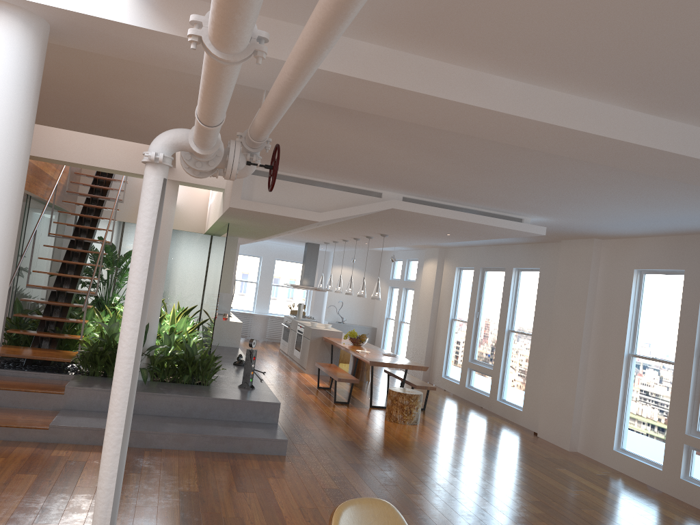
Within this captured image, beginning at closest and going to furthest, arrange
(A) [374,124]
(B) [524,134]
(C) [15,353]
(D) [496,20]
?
1. (D) [496,20]
2. (B) [524,134]
3. (A) [374,124]
4. (C) [15,353]

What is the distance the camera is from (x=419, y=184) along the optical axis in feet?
18.6

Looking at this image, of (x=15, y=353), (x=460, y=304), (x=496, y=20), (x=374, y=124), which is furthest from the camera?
(x=460, y=304)

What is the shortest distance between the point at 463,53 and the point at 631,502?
4.94 m

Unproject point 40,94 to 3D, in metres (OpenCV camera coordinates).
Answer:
(-2.15, -1.17, 4.22)

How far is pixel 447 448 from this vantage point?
272 inches

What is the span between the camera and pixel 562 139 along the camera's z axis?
3.31m

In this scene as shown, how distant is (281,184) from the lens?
5987 millimetres

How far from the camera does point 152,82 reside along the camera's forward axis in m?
3.57

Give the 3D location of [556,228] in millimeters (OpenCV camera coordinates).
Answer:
(2493, -408, 7310)

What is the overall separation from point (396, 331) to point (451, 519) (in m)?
9.58

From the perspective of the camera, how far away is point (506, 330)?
31.7 ft

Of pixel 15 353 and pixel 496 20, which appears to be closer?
pixel 496 20

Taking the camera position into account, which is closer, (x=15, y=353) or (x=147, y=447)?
(x=147, y=447)

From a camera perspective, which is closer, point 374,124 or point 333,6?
point 333,6

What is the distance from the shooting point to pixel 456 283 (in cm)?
1168

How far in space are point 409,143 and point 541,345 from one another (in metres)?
5.47

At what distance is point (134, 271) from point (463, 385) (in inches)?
346

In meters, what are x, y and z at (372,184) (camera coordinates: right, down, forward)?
(0.22, -0.77, 5.98)

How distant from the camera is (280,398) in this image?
8501mm

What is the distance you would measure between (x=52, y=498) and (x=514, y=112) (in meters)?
3.79

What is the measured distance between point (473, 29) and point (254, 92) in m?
1.45

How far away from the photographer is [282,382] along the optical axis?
9806 mm
